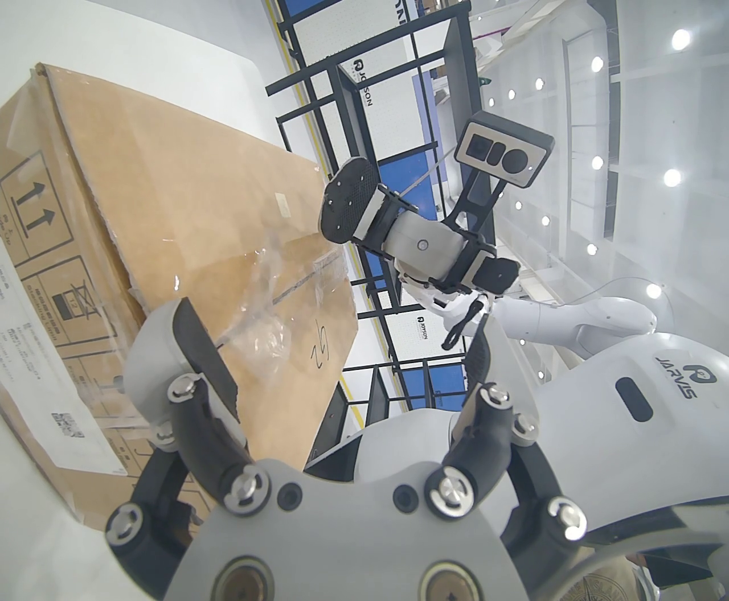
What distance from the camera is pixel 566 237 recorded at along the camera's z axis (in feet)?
14.534

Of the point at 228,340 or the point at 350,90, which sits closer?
the point at 228,340

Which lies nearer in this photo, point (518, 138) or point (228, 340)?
point (228, 340)

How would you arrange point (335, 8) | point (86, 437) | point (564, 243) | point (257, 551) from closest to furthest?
point (257, 551), point (86, 437), point (335, 8), point (564, 243)

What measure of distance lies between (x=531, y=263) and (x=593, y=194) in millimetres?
1453

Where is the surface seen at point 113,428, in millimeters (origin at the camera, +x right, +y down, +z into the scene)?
(-112, 59, 122)

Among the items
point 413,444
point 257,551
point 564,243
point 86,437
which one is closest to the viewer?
point 257,551

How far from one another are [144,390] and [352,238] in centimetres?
16.8

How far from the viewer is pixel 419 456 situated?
1.542 ft

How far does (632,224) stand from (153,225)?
5376 millimetres

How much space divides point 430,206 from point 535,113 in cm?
330.5

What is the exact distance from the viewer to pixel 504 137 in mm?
197

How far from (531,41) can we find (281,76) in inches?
165.36

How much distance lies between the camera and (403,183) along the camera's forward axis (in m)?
2.659

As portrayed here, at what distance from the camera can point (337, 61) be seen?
670mm

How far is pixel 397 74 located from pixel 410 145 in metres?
1.754

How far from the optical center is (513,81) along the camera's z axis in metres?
4.283

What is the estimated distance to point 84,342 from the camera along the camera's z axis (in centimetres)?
10.8

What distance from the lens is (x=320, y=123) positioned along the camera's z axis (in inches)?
100.68

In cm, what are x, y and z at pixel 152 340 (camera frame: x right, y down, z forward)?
(-5.9, 1.0, 8.0)

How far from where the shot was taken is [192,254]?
0.408 feet

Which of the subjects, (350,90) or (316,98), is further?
(316,98)

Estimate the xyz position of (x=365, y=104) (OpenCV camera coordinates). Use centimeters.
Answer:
(14.8, -180.0, 238.1)
